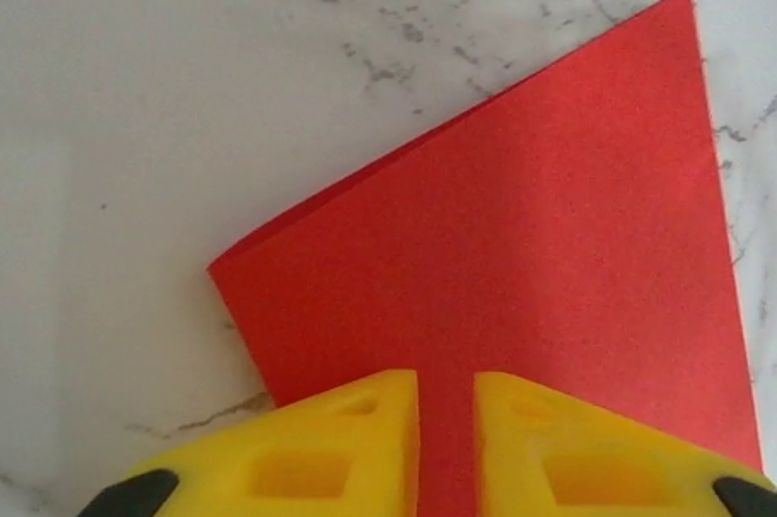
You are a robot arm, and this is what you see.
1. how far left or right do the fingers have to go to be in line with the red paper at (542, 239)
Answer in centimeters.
1.5 to the right
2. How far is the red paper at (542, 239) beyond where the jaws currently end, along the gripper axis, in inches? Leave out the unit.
0.8
